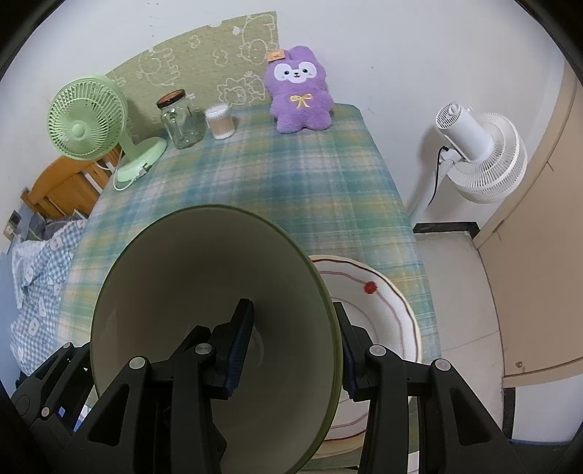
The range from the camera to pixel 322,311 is 7.1 cm.
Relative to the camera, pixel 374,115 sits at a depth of 52.8 cm.
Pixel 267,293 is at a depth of 10.3 cm.
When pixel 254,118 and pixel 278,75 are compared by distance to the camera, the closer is pixel 278,75.
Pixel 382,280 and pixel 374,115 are 55.0 cm apart.
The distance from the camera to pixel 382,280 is 20.5 cm.
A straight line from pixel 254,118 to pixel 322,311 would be 55.4 cm long.
